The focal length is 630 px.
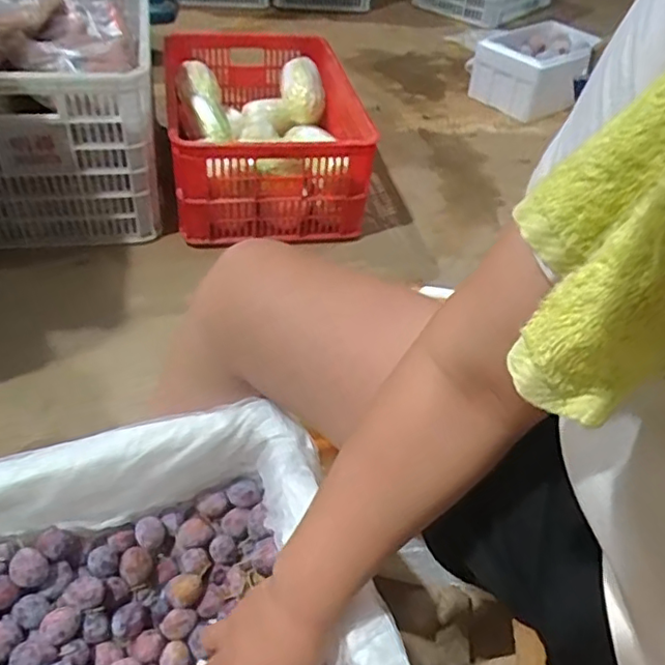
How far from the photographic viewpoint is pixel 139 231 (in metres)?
1.311

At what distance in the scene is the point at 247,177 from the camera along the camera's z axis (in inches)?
47.97

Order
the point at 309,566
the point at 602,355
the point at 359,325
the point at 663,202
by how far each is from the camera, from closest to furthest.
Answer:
the point at 663,202
the point at 602,355
the point at 309,566
the point at 359,325

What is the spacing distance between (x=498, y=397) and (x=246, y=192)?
3.224 ft

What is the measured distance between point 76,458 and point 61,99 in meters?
0.741

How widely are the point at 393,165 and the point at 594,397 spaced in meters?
1.469

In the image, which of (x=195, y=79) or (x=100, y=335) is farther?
(x=195, y=79)

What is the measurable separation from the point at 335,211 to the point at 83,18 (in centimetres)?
65.1

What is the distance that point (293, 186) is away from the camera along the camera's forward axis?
1264 mm

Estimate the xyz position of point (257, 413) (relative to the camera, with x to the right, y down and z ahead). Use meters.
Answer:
(-0.071, 0.077, 0.593)

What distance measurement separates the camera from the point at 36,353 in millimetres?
1113

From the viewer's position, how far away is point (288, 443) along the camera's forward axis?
57.9 cm

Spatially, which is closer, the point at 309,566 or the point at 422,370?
the point at 422,370

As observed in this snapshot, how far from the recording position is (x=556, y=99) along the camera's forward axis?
1.944 meters

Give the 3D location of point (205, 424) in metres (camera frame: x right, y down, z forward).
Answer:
(-0.119, 0.086, 0.588)

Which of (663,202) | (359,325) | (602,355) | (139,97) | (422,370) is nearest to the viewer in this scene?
(663,202)

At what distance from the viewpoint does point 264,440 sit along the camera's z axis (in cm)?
59.2

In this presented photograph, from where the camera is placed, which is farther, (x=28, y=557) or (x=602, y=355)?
(x=28, y=557)

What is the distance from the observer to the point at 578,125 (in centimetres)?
26.9

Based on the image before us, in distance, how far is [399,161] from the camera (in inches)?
64.94

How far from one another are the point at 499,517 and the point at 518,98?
1718 mm

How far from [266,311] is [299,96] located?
1147mm

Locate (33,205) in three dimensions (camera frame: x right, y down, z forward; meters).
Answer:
(-0.549, -0.233, 1.150)
